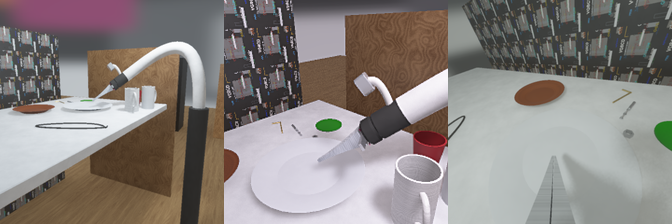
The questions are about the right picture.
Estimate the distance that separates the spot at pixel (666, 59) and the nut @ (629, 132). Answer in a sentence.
Measured point to point, the spot at pixel (666, 59) and the nut @ (629, 132) are 0.401 m apart.

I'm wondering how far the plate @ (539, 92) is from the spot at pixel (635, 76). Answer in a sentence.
A string stretched from the spot at pixel (635, 76) to the plate @ (539, 92) would measure 0.445 m.

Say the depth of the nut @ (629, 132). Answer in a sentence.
The nut @ (629, 132) has a depth from the camera of 0.233 m.

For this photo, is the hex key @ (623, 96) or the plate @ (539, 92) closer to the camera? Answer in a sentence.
Between the hex key @ (623, 96) and the plate @ (539, 92), the one that comes first in depth is the hex key.

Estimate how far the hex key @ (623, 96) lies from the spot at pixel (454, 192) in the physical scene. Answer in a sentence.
The hex key @ (623, 96) lies at a distance from the spot at pixel (454, 192) of about 0.450 m.

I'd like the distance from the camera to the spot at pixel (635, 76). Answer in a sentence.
The distance between the lens and the spot at pixel (635, 76) is 0.511 m.

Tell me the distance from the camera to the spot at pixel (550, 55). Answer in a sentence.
The camera sees the spot at pixel (550, 55) at a depth of 0.673 m.

